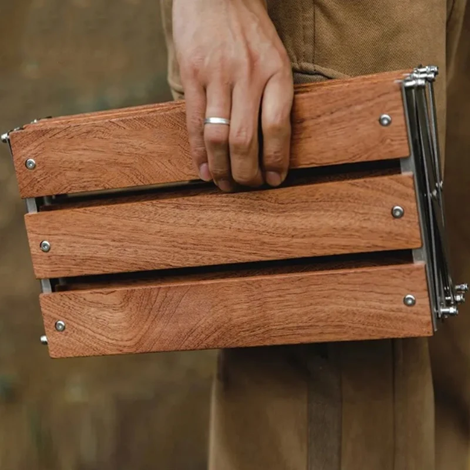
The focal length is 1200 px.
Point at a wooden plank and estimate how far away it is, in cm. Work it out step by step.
Position in the image: (165, 140)
Edges: (16, 160), (403, 113)
Apparent size = √((403 - 16)² + (160 - 113)²) = 390 px
Real size ≈ 29.5 cm
Distance from the camera = focal length · real size / apparent size = 1200 · 29.5 / 390 = 90.8 cm
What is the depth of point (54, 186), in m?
0.94
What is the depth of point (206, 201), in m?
0.91
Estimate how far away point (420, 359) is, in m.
1.03
